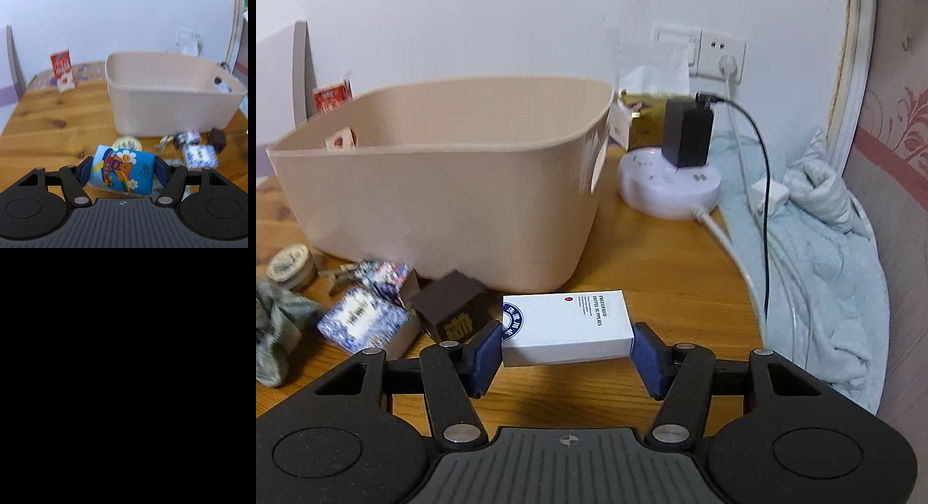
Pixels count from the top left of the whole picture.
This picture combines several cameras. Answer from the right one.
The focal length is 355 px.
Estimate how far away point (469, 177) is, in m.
0.184
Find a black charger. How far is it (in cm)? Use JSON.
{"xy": [688, 131], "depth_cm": 33.5}
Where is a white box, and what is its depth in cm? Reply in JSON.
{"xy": [568, 328], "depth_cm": 13.3}
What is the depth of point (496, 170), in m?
0.179
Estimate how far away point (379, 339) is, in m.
0.195
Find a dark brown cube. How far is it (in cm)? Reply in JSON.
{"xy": [456, 311], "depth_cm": 20.5}
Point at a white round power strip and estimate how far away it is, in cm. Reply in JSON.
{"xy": [669, 188], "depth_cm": 32.8}
